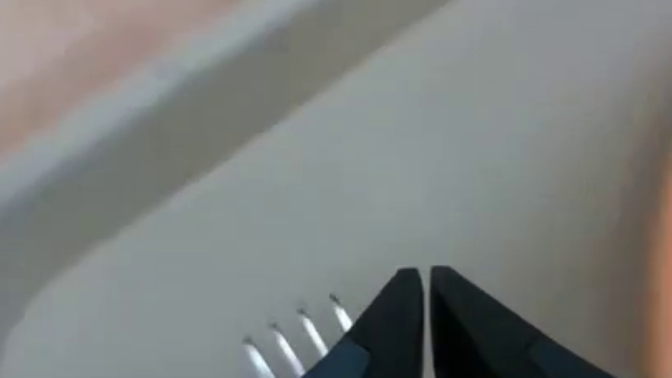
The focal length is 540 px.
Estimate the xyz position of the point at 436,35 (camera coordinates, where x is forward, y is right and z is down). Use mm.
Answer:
(135, 26, -39)

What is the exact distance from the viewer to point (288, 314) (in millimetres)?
128

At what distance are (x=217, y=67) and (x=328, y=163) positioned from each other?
0.130ft

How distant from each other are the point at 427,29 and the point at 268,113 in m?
0.046

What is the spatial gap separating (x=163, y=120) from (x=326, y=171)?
0.045 metres

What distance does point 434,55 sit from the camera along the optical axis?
134mm

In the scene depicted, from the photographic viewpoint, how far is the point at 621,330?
0.399 ft

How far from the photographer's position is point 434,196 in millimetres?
130

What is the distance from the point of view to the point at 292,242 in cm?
12.8

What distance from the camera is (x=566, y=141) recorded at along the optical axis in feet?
0.429

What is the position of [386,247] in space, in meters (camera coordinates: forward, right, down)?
(0.129, 0.012, 0.014)

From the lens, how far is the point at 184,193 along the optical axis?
0.433 ft

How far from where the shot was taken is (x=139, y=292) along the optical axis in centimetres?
13.1

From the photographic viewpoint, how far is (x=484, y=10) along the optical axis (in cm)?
13.6

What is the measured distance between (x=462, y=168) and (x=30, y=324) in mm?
111

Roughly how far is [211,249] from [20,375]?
0.054m

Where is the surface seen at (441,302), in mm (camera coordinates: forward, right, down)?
(89, 18, 19)

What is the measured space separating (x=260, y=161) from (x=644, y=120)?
0.317 feet
